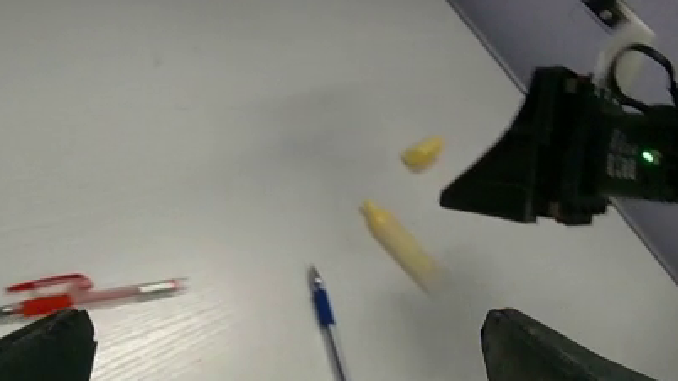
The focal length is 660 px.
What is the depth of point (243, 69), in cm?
61.3
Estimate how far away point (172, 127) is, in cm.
53.8
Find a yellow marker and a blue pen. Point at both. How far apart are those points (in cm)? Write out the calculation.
Yellow marker: at (392, 235), depth ~ 57.6 cm
Blue pen: at (324, 311), depth ~ 50.1 cm
Gap in the image plane ~ 8.4 cm
Depth gap = 57.6 - 50.1 = 7.5 cm
Total distance = sqrt(gap in the image plane**2 + depth gap**2) = sqrt(8.4**2 + 7.5**2) = 11.3 cm
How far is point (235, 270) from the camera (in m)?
0.493
